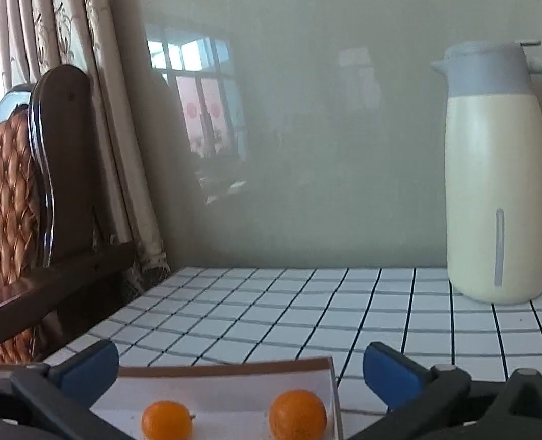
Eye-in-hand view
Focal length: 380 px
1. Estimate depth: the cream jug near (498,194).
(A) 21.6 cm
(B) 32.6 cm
B
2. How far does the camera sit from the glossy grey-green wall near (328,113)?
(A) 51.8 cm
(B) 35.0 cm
A
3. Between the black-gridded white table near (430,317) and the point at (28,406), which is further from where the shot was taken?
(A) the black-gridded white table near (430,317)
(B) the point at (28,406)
A
